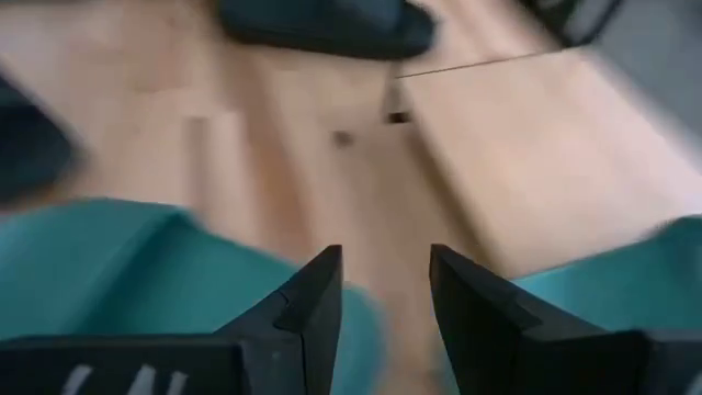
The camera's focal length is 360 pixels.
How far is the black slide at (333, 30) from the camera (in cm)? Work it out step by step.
Real span ≈ 22.5 cm
Edge pixels: (225, 30), (433, 30)
Span in pixels = 433 - 225 = 208 px
Distance = focal length · real span / span in pixels = 360 · 22.5 / 208 = 38.9 cm
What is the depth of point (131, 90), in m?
0.334
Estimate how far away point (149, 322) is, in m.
0.201
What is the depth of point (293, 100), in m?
0.339
